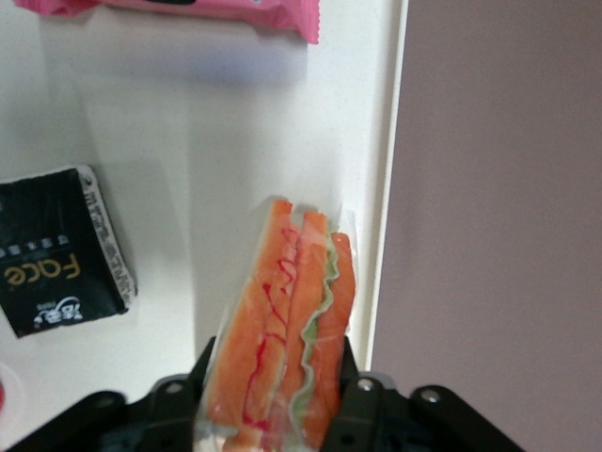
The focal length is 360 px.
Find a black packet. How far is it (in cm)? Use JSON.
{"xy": [56, 250], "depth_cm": 16.1}
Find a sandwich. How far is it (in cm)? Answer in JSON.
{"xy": [287, 321], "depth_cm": 13.5}
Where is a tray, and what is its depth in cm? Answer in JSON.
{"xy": [188, 141], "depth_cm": 18.5}
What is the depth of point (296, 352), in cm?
12.6
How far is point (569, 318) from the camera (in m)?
0.251
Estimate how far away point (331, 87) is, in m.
0.189
